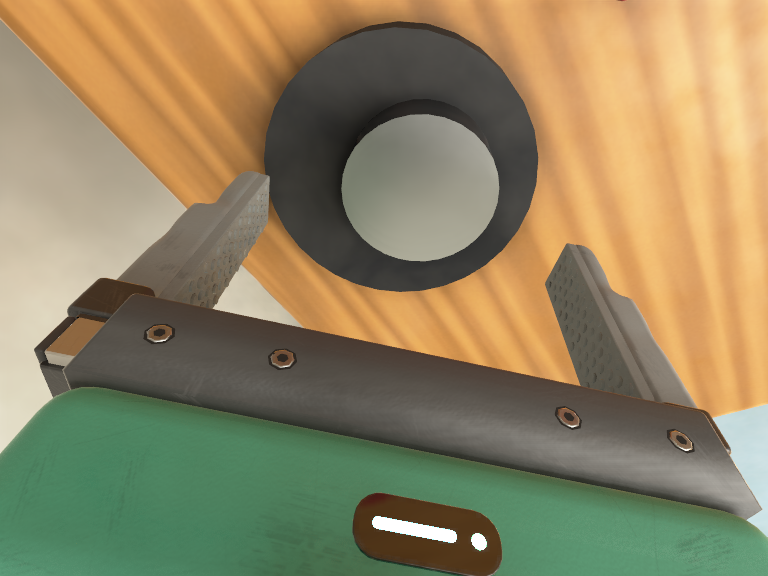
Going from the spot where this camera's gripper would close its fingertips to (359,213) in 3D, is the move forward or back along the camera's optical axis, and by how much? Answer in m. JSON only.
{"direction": "forward", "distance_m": 0.037}

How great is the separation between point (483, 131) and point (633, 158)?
0.088m

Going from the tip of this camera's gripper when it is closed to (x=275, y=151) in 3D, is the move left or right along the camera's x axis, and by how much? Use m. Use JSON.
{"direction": "left", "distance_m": 0.065}

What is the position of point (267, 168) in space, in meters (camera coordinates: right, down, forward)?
(-0.059, -0.060, 0.218)

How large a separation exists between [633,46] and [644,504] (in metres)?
0.206

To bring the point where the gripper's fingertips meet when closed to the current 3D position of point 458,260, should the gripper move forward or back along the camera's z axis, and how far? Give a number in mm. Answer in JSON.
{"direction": "forward", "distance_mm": 77}

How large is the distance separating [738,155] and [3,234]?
92.5 centimetres

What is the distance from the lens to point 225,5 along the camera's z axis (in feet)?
0.651

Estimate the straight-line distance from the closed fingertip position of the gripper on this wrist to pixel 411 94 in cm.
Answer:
7.1

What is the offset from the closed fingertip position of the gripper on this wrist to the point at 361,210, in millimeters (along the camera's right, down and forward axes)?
(-22, -15, 36)

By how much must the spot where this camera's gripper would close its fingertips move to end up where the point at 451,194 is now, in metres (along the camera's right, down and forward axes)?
(0.018, -0.020, 0.028)

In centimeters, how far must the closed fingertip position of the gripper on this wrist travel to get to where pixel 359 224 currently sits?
4.8

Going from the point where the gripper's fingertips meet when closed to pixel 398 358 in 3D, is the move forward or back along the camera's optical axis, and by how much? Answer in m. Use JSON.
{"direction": "back", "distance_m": 0.085}

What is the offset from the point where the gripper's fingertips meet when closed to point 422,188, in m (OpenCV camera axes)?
(0.006, -0.023, 0.027)

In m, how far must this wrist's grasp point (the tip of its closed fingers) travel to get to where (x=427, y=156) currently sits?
0.040

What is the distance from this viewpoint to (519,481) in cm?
6.3

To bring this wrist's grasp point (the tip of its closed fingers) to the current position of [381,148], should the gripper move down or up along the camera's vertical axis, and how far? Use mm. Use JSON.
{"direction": "up", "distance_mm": 38}

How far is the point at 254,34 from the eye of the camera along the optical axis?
205 mm

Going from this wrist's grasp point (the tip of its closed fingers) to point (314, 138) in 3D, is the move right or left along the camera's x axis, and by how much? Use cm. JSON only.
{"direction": "left", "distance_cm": 4.5}

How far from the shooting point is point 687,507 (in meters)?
0.066
